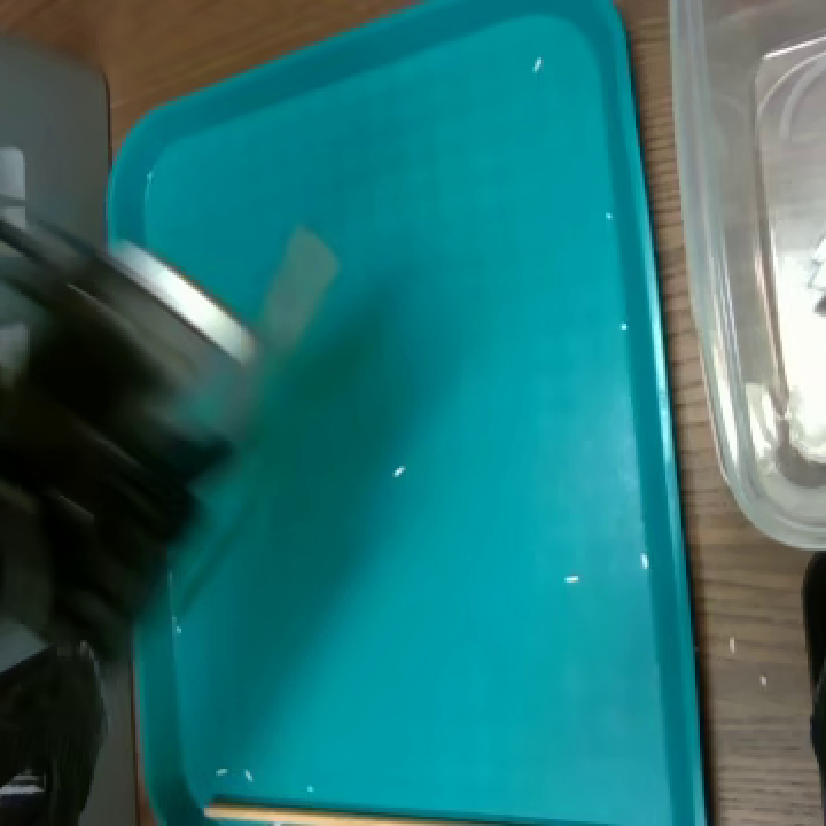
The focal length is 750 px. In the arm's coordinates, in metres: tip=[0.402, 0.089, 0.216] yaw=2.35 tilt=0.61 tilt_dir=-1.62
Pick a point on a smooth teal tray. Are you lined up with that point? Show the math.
Smooth teal tray: pixel (418, 657)
Going straight down, the gripper lands at: (696, 502)
Offset right in the image ≈ -0.124 m
Offset up in the image ≈ -0.079 m
Image right, in the arm's axes = (cos(yaw), sin(yaw)) = (cos(2.35), sin(2.35)) = (-0.703, 0.711)
Image up, in the arm's axes = (-sin(yaw), cos(yaw)) = (-0.711, -0.703)
Move = offset right × image right + offset up × image up = -0.124 × (-0.703, 0.711) + (-0.079) × (-0.711, -0.703) = (0.143, -0.033) m
Target = tip + move = (0.402, 0.089) + (0.143, -0.033) = (0.545, 0.056) m
Distance to move = √(0.143² + (-0.033)²) = 0.147 m
Lined up (within 0.02 m)? 0.147 ≥ 0.02, so no
